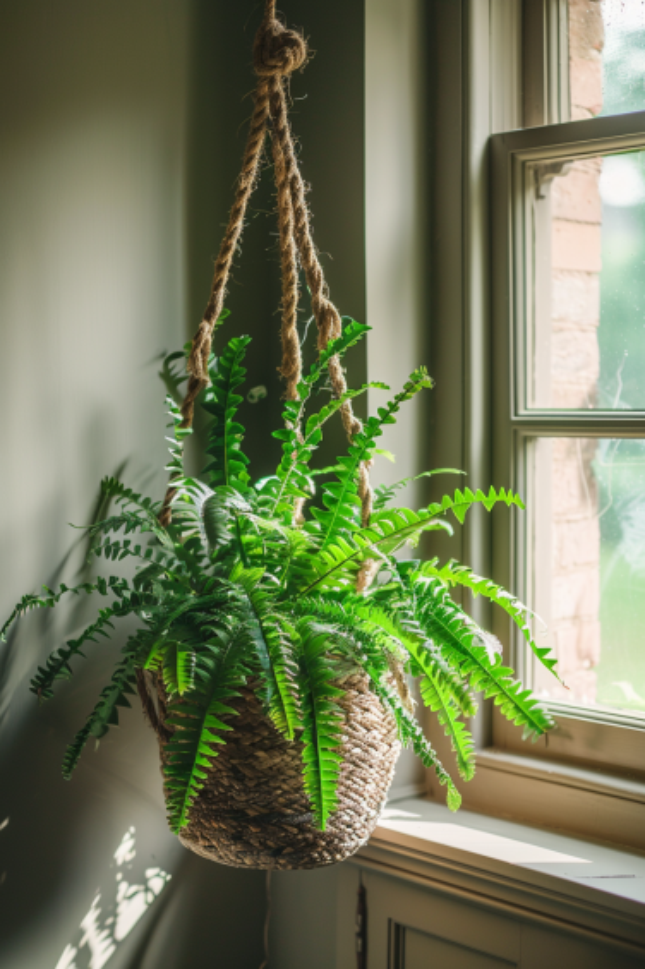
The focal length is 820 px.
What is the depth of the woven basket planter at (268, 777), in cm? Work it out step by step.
Endpoints: (181, 841), (365, 680)
Real size ≈ 28.2 cm
Size in the image = √((365 − 181)² + (841 − 680)²) = 244 px
Depth = focal length × real size / size in the image = 820 × 28.2 / 244 = 94.8 cm
